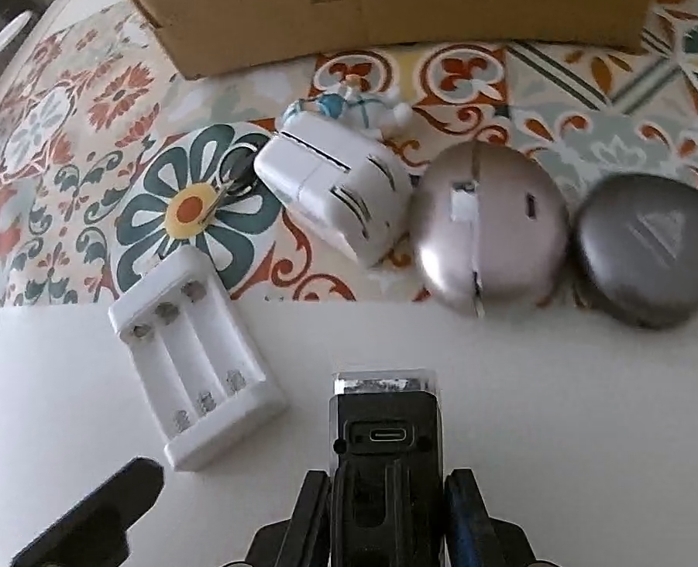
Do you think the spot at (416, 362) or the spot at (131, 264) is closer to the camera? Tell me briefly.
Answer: Looks like the spot at (416, 362).
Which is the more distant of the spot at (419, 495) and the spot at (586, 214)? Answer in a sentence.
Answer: The spot at (586, 214) is further.
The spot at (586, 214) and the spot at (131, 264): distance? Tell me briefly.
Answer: 18.9 centimeters or so.
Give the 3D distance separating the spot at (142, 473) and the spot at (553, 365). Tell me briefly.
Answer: ~12.9 centimeters
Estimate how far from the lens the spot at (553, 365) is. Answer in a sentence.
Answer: I'd estimate 14.4 centimeters.
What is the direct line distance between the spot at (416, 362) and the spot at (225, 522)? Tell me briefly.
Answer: Approximately 8.9 centimeters.
